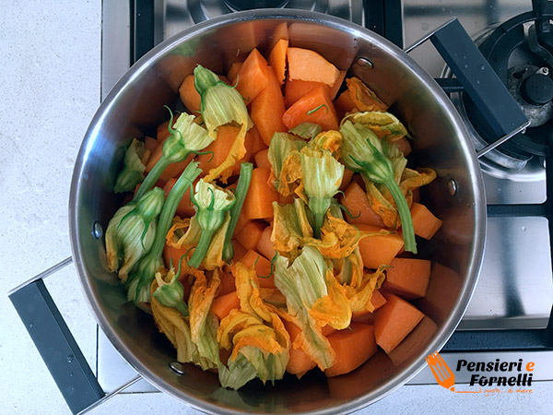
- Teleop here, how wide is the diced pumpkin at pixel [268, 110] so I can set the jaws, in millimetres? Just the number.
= 23
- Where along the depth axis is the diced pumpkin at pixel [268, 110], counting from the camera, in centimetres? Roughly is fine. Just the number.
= 55
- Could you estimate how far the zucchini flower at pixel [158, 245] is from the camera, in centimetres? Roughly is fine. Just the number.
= 54
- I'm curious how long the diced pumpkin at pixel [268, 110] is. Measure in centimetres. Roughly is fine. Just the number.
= 5
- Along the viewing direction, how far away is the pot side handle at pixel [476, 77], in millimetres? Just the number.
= 533
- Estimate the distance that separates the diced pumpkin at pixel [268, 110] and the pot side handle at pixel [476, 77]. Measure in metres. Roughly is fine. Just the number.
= 0.14
